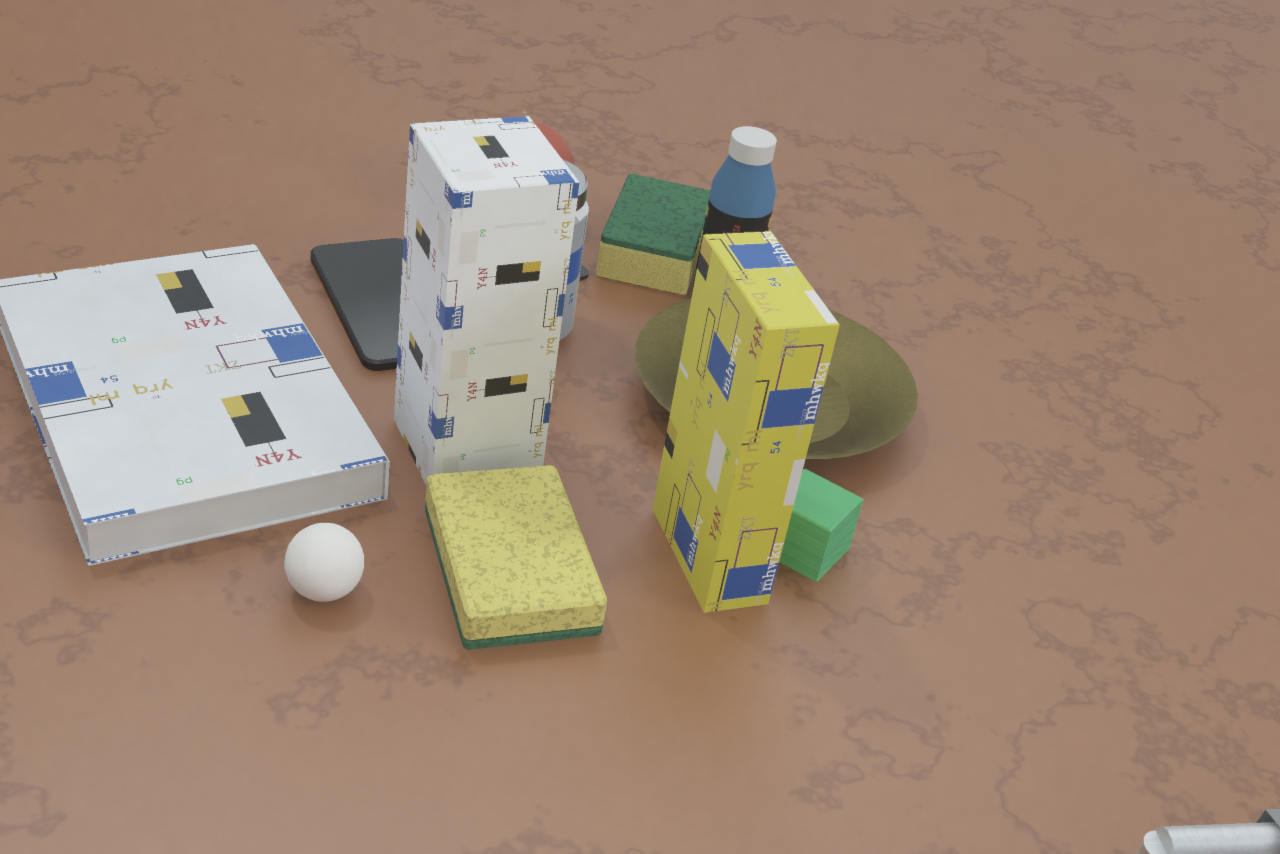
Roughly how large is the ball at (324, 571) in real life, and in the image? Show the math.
Physical size ≈ 3.9 cm
Opposite edges: (324, 523), (324, 601)
Size in pixels = 601 - 523 = 78 px
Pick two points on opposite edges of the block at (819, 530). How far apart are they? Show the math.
Physical size ≈ 5.4 cm
Opposite edges: (806, 576), (833, 483)
Size in pixels = √((833 - 806)² + (576 - 483)²) = 97 px
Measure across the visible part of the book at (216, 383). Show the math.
Physical size ≈ 16.3 cm
Opposite edges: (35, 424), (325, 359)
Size in pixels = √((325 - 35)² + (424 - 359)²) = 297 px
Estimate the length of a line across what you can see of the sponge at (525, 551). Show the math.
Physical size ≈ 7.7 cm
Opposite edges: (443, 574), (582, 536)
Size in pixels = √((582 - 443)² + (574 - 536)²) = 144 px
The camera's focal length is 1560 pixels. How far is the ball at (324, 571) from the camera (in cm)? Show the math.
Depth = focal length · physical size / size in pixels = 1560 · 3.9 / 78 = 78.0 cm
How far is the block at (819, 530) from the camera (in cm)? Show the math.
Depth = focal length · physical size / size in pixels = 1560 · 5.4 / 97 = 86.8 cm
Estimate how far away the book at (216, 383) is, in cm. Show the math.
Depth = focal length · physical size / size in pixels = 1560 · 16.3 / 297 = 85.6 cm
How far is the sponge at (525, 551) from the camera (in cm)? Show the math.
Depth = focal length · physical size / size in pixels = 1560 · 7.7 / 144 = 83.4 cm
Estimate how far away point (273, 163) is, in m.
1.153
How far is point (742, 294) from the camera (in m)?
0.744
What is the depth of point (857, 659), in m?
0.817
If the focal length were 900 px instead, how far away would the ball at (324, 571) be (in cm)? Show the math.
Depth = focal length · physical size / size in pixels = 900 · 3.9 / 78 = 45.0 cm
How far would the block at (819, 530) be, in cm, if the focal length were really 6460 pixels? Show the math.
Depth = focal length · physical size / size in pixels = 6460 · 5.4 / 97 = 359.6 cm
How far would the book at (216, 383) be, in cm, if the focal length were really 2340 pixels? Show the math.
Depth = focal length · physical size / size in pixels = 2340 · 16.3 / 297 = 128.4 cm
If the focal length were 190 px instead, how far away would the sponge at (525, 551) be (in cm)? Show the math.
Depth = focal length · physical size / size in pixels = 190 · 7.7 / 144 = 10.2 cm
